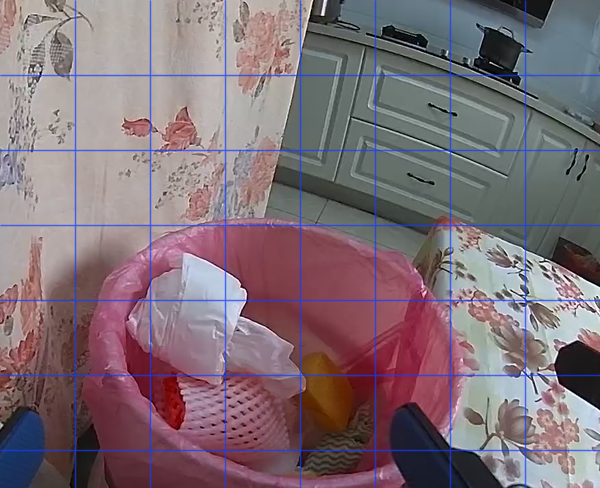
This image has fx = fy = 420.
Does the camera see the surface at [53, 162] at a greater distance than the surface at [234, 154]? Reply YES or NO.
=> NO
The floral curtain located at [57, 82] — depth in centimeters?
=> 21.1
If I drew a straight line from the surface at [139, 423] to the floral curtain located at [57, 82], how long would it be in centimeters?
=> 20.1
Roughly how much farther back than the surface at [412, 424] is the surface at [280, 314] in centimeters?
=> 29.9
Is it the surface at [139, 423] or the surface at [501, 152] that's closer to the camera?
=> surface at [139, 423]
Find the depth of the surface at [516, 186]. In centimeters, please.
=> 167.3
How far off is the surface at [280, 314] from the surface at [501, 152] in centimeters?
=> 159.0
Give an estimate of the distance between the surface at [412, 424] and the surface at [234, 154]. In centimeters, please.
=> 47.9
